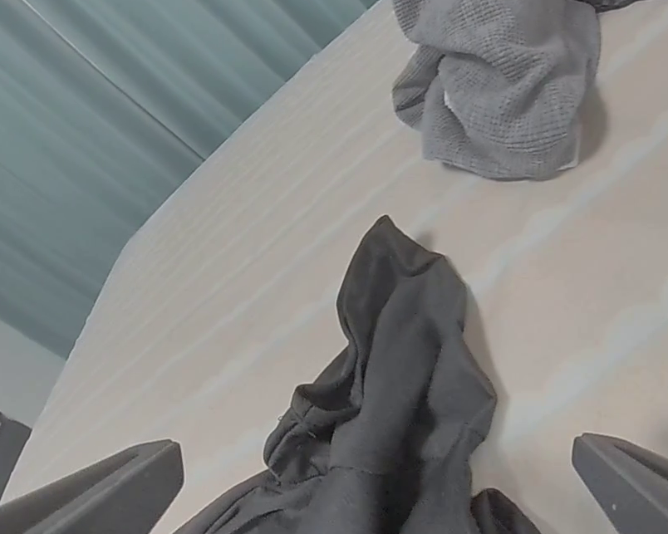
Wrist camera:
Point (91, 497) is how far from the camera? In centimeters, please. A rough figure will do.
7 cm
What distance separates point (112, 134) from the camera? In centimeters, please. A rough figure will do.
147 cm
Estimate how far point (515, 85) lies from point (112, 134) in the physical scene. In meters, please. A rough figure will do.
1.62 m
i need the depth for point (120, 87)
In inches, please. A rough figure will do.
54 in
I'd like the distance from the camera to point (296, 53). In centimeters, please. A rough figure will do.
132 cm
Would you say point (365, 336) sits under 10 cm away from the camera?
No
